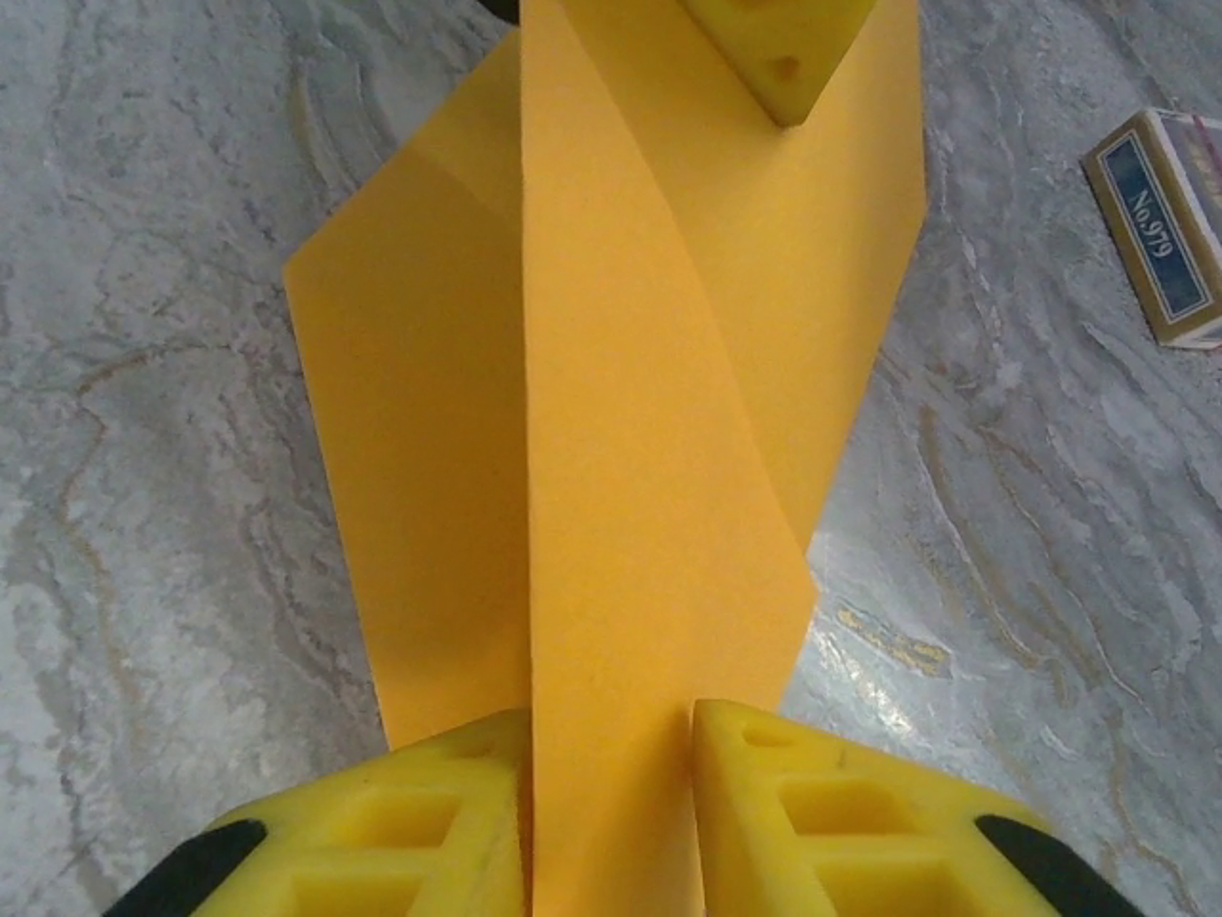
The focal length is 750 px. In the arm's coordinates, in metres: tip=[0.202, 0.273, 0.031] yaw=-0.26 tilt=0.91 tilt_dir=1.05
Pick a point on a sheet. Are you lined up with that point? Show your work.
Sheet: at (631, 421)
Where the gripper would land if lowered straight down: (622, 741)
Error right in the image ≈ -0.009 m
Error up in the image ≈ 0.029 m
Image right, in the arm's axes = (cos(yaw), sin(yaw)) = (cos(-0.26), sin(-0.26)) = (0.966, -0.257)
Image up, in the arm's axes = (-sin(yaw), cos(yaw)) = (0.257, 0.966)
Move = error right × image right + error up × image up = -0.009 × (0.966, -0.257) + 0.029 × (0.257, 0.966) = (-0.001, 0.030) m
Target = tip + move = (0.202, 0.273) + (-0.001, 0.030) = (0.201, 0.303) m
Distance to move = √((-0.001)² + 0.030²) = 0.030 m
Lined up (within 0.02 m)? 0.030 ≥ 0.02, so no
